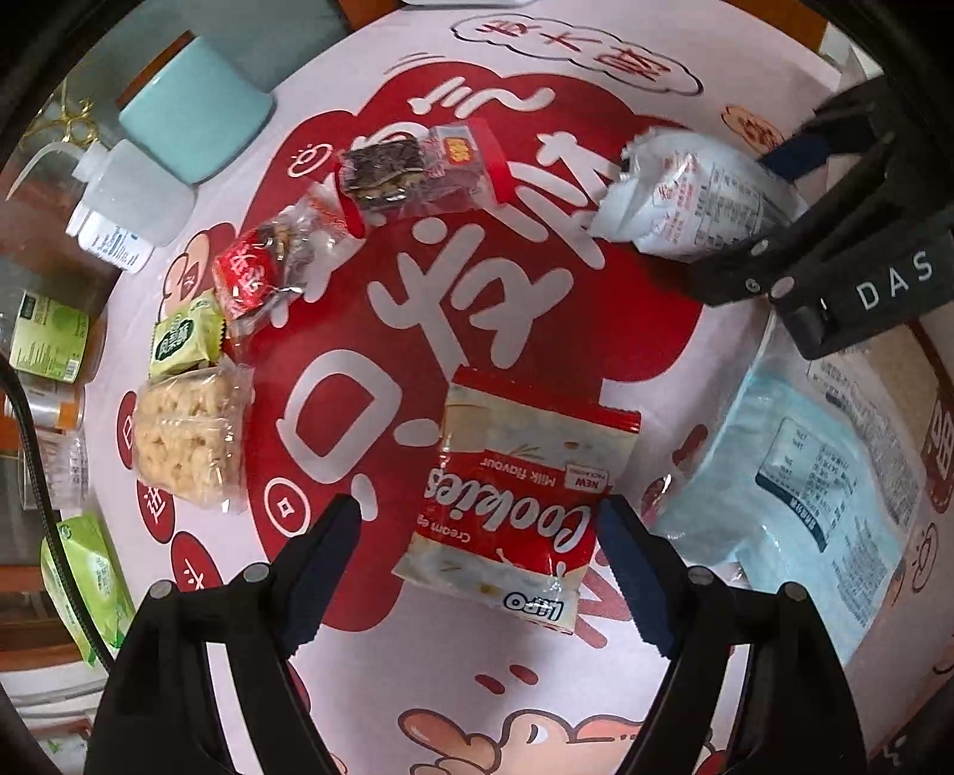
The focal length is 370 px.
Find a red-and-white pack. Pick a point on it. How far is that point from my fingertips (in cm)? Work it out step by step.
Where the fingertips would meet: at (473, 499), depth ≈ 13.1 cm
Red-and-white pack: at (505, 534), depth ≈ 11.3 cm
Forward = object depth - fingertip depth = 11.3 - 13.1 = -1.8 cm
Right of the fingertips ≈ 1.0 cm
Down from the fingertips ≈ 0.7 cm
Distance = √(forward² + right² + down²) = √((-1.8)² + 1.0² + 0.7²) = 2.2 cm
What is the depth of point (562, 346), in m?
0.135
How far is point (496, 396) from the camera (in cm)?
12.9
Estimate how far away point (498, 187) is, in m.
0.139
